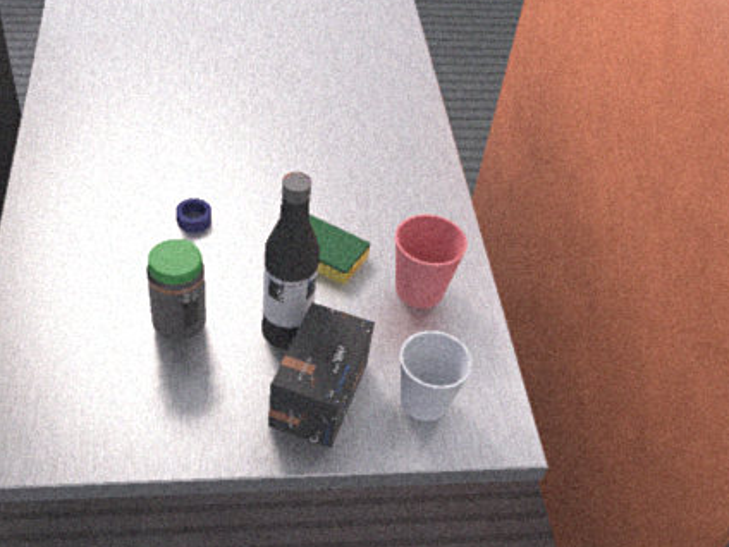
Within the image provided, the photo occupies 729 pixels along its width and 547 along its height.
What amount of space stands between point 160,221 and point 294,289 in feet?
0.94

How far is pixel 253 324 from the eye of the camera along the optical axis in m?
1.09

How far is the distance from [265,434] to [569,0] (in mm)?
1031

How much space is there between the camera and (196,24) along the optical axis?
59.67 inches

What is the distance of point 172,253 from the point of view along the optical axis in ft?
3.28

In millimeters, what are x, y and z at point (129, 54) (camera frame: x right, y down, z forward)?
(-369, -343, 1440)

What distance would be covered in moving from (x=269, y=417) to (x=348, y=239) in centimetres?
28.7

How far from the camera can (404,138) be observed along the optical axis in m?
1.36

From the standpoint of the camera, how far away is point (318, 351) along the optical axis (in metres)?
0.97

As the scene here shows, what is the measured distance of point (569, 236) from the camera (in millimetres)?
1634

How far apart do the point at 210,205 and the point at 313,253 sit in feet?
0.89

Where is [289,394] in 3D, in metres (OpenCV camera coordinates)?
(-0.077, 0.125, 0.933)

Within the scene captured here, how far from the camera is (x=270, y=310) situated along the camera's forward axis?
102.6 cm

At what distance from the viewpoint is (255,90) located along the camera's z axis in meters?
1.41

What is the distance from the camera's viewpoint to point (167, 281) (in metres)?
0.98

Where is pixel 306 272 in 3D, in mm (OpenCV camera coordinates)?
(-62, -1, 980)

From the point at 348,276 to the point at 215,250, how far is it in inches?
6.86
